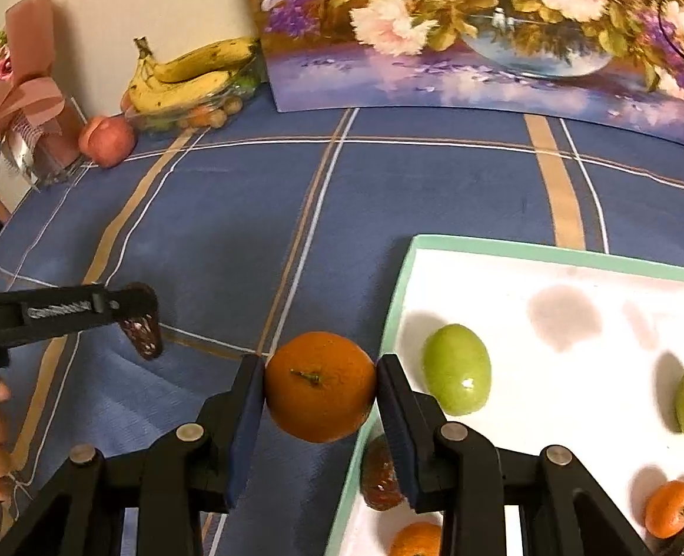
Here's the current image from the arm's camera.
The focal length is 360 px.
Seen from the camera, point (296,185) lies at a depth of 32.4cm.
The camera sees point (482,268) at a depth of 23.9cm.
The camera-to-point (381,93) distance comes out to 36.7cm.
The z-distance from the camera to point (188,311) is 27.2cm.
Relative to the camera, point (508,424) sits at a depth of 18.4cm.
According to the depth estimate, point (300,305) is 25.7cm from the camera.
